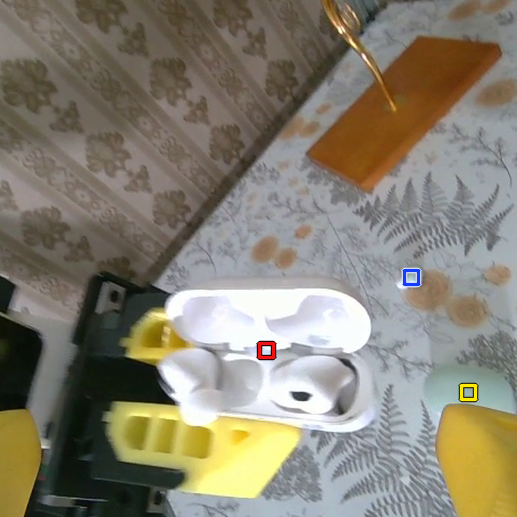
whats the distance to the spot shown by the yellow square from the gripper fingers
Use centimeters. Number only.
27.7
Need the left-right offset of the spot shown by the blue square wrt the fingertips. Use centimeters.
right by 16.4
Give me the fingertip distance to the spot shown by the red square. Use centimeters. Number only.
4.1
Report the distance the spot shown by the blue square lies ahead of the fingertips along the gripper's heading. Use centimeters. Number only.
28.7
